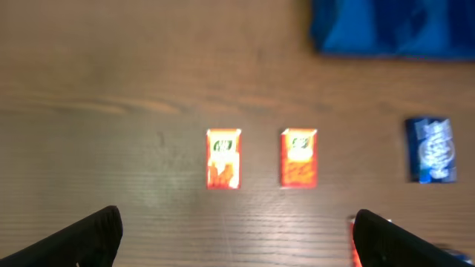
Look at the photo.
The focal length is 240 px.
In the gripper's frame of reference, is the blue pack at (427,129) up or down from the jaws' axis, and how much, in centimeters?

down 4.3cm

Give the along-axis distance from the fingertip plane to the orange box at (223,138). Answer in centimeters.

16.3cm

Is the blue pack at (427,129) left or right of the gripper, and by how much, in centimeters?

right 21.2cm

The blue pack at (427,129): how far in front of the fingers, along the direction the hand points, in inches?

7.5in

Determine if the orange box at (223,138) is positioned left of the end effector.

yes

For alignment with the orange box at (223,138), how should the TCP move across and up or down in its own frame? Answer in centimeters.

left 2.0cm, then down 4.8cm

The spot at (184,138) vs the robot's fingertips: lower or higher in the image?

higher

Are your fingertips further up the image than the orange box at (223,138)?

no

